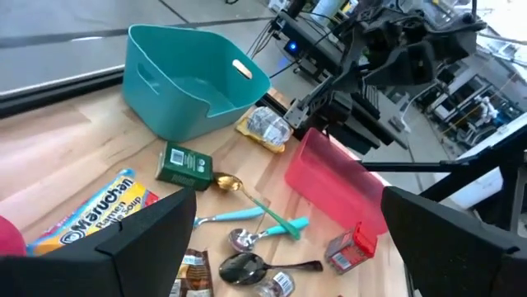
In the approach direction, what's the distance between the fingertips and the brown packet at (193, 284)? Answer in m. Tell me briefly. Approx. 0.139 m.
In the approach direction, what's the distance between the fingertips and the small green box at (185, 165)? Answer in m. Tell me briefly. Approx. 0.282 m.
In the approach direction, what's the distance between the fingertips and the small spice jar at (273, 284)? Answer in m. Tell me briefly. Approx. 0.175 m.
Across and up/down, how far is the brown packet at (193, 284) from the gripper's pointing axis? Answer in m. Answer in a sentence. Move 0.095 m left and 0.194 m down.
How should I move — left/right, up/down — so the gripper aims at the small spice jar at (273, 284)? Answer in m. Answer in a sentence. Jog 0.000 m left and 0.231 m down.
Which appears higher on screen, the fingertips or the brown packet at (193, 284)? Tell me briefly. In the image, the fingertips appear higher than the brown packet at (193, 284).
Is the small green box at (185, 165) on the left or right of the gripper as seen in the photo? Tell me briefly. Left, as far as I can tell.
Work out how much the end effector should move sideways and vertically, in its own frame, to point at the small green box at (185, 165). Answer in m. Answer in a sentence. It's 0.135 m left and 0.106 m down.
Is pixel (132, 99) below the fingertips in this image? No.
